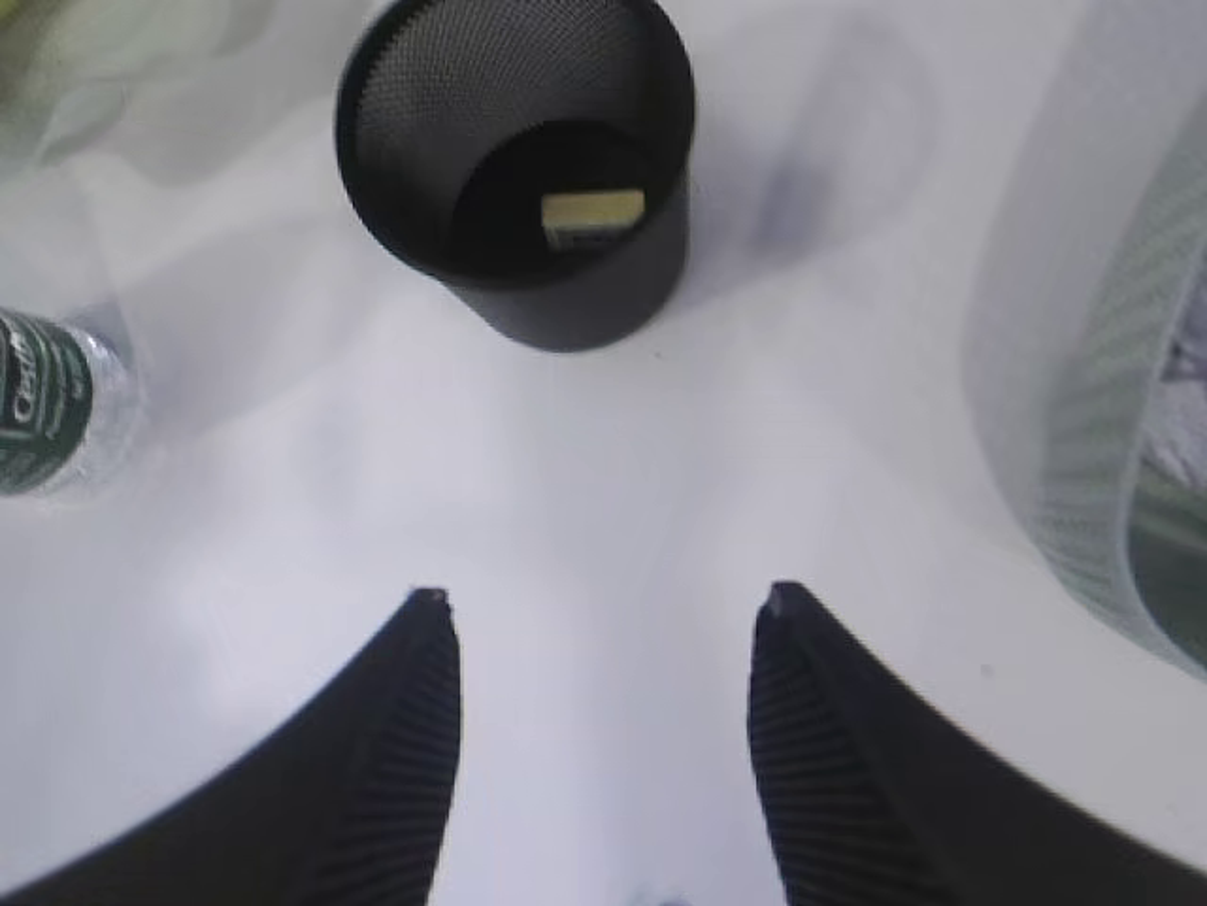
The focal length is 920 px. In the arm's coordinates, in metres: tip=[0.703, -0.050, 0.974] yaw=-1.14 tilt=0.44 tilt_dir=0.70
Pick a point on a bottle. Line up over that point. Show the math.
Bottle: at (48, 387)
Where the gripper would land: (657, 495)
Gap right in the image ≈ -0.174 m
Gap up in the image ≈ 0.035 m
Image right, in the arm's axes = (cos(yaw), sin(yaw)) = (cos(-1.14), sin(-1.14)) = (0.418, -0.909)
Image up, in the arm's axes = (-sin(yaw), cos(yaw)) = (0.909, 0.418)
Move = gap right * image right + gap up * image up = -0.174 * (0.418, -0.909) + 0.035 * (0.909, 0.418) = (-0.041, 0.173) m
Target = tip + move = (0.703, -0.050) + (-0.041, 0.173) = (0.662, 0.123) m
Length of the move = sqrt((-0.041)^2 + 0.173^2) = 0.178 m
Lined up already (within 0.02 m)? 0.178 >= 0.02, so no
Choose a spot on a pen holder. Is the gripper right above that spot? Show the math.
Pen holder: at (513, 170)
Where the gripper would land: (657, 495)
Gap right in the image ≈ -0.046 m
Gap up in the image ≈ 0.107 m
Image right, in the arm's axes = (cos(yaw), sin(yaw)) = (cos(-1.14), sin(-1.14)) = (0.418, -0.909)
Image up, in the arm's axes = (-sin(yaw), cos(yaw)) = (0.909, 0.418)
Move = gap right * image right + gap up * image up = -0.046 * (0.418, -0.909) + 0.107 * (0.909, 0.418) = (0.078, 0.087) m
Target = tip + move = (0.703, -0.050) + (0.078, 0.087) = (0.781, 0.037) m
Length of the move = sqrt(0.078^2 + 0.087^2) = 0.117 m
Lined up (within 0.02 m)? 0.117 >= 0.02, so no
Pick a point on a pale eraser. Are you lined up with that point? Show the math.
Pale eraser: at (595, 212)
Where the gripper would land: (657, 495)
Gap right in the image ≈ -0.017 m
Gap up in the image ≈ 0.087 m
Image right, in the arm's axes = (cos(yaw), sin(yaw)) = (cos(-1.14), sin(-1.14)) = (0.418, -0.909)
Image up, in the arm's axes = (-sin(yaw), cos(yaw)) = (0.909, 0.418)
Move = gap right * image right + gap up * image up = -0.017 * (0.418, -0.909) + 0.087 * (0.909, 0.418) = (0.072, 0.052) m
Target = tip + move = (0.703, -0.050) + (0.072, 0.052) = (0.775, 0.002) m
Length of the move = sqrt(0.072^2 + 0.052^2) = 0.089 m
Lined up (within 0.02 m)? 0.089 >= 0.02, so no
